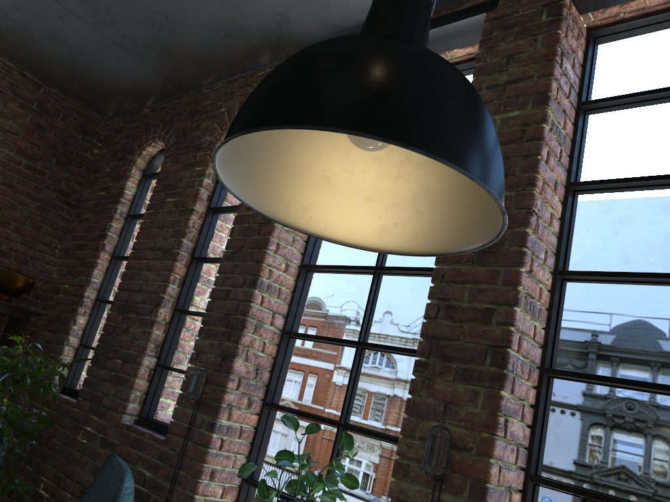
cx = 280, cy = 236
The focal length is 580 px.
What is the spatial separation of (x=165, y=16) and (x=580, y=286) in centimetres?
247

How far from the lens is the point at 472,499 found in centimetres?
165

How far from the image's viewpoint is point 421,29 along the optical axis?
3.57 ft

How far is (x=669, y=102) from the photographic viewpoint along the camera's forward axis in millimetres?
2007

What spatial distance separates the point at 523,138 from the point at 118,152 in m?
3.11

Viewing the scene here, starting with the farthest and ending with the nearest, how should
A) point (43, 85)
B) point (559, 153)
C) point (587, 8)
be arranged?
point (43, 85)
point (587, 8)
point (559, 153)

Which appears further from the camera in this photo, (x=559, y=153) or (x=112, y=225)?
(x=112, y=225)

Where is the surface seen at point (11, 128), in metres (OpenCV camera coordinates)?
(-1.94, -0.78, 4.16)

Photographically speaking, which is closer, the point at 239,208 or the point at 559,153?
the point at 559,153

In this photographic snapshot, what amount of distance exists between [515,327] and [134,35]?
274 cm

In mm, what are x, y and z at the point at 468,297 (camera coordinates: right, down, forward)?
(625, 202, 1908)

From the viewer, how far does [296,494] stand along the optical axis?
226 cm

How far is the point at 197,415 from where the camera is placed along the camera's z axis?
2582 mm

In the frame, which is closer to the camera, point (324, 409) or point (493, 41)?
point (493, 41)

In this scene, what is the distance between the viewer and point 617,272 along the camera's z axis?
1.87 m

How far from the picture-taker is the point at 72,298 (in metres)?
3.89

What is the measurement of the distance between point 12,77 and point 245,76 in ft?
6.13

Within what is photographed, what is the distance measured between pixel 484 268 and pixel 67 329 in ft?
9.23

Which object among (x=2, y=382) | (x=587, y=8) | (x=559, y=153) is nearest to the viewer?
(x=559, y=153)

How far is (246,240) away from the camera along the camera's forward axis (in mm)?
2850

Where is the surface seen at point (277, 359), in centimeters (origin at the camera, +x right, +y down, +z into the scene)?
(-1, 59, 273)

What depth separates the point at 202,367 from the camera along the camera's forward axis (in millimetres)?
2704

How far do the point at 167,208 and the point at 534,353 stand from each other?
7.48 ft
